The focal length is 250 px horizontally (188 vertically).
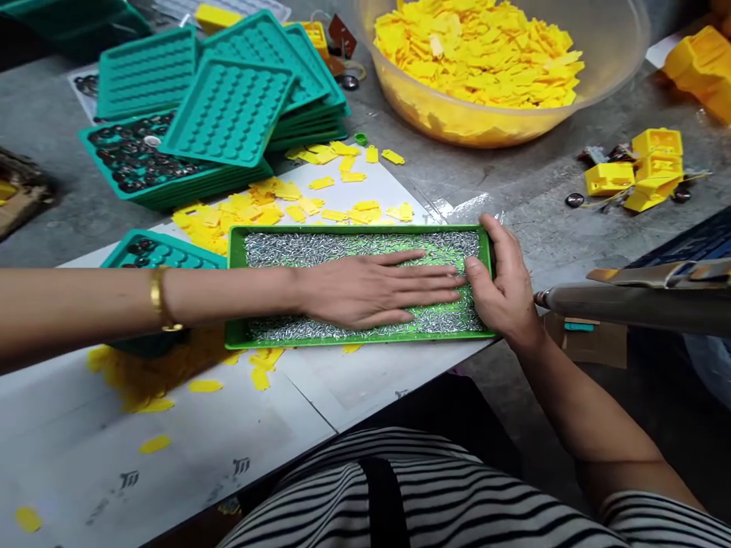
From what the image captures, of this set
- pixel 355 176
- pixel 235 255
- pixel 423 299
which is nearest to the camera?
pixel 423 299

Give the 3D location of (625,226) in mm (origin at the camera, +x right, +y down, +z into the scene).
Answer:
(319, -78, 246)

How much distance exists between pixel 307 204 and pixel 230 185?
0.261 ft

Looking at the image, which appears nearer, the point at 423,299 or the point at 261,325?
the point at 423,299

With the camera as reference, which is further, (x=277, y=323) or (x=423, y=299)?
(x=277, y=323)

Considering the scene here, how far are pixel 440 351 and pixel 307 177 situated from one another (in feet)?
0.97

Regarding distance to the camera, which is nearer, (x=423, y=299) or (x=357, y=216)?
(x=423, y=299)

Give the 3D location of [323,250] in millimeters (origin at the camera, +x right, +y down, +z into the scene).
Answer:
(-40, -32, 269)

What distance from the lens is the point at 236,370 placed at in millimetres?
280

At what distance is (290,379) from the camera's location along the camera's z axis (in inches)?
10.74

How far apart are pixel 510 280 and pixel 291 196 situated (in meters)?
0.26

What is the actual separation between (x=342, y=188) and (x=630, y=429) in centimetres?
43.1

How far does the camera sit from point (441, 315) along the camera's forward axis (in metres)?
0.25

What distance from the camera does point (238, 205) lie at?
29.2 centimetres

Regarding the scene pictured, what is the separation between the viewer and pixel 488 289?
0.19 meters

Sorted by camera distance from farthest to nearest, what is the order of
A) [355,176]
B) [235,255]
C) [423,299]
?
[355,176]
[235,255]
[423,299]

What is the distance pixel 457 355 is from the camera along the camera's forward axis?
25.3 centimetres

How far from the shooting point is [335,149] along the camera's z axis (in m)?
0.30

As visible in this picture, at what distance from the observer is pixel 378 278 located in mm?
231

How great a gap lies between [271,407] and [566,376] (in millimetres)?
288

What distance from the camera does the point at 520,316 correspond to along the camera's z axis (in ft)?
0.61

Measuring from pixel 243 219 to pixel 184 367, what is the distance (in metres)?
0.20

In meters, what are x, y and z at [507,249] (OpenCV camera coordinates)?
(0.124, -0.029, 0.195)
